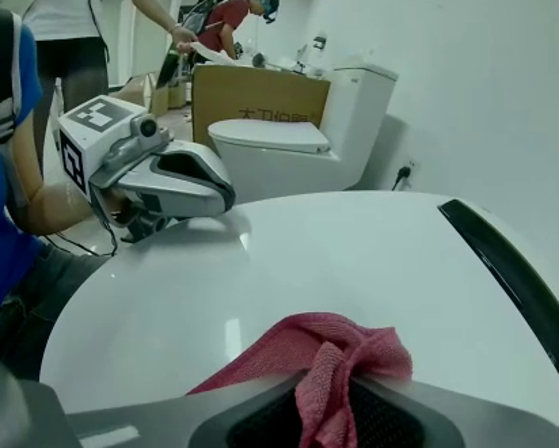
<question>Camera distance of the surface at (514, 318), in meters? Answer in JSON.</question>
<answer>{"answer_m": 0.099}</answer>
<question>Identify whichever of the surface at (346, 147) and the surface at (485, 323) lies farther from the camera. Answer in JSON.</question>
<answer>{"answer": "surface at (346, 147)"}</answer>
<question>From this vantage point, how far off is the surface at (438, 369), in meters? Answer in JSON.</question>
<answer>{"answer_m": 0.091}</answer>
